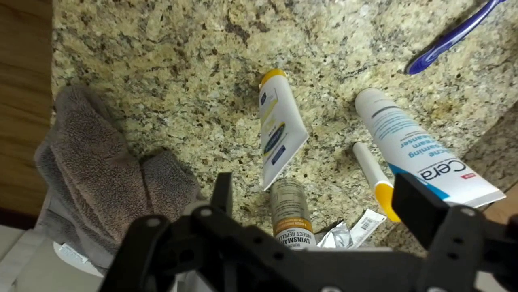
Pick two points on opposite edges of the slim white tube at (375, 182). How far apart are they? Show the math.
Real size ~ 2.2 cm
Edge pixels: (369, 186), (387, 177)
Apparent size = sqrt((387 - 369)**2 + (186 - 177)**2) = 20 px
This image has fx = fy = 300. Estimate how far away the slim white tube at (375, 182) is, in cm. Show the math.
Depth = focal length * real size / apparent size = 300 * 2.2 / 20 = 33.0 cm
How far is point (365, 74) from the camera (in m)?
0.35
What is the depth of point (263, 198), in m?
0.46
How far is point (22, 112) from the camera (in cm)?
123.6
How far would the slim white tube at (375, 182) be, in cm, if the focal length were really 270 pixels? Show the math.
Depth = focal length * real size / apparent size = 270 * 2.2 / 20 = 29.7 cm
